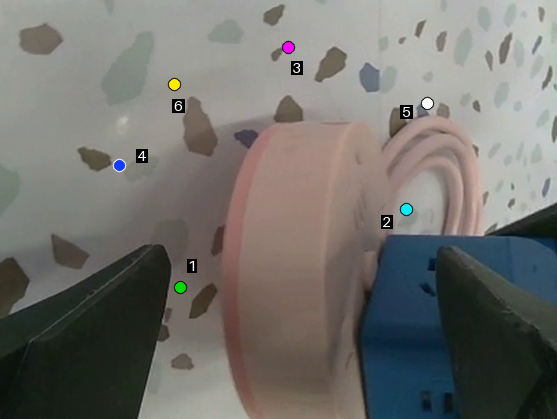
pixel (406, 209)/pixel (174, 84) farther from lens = Pixel (406, 209).
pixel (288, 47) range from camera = 0.196 m.
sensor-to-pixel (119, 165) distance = 0.165 m.
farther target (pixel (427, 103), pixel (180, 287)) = Pixel (427, 103).
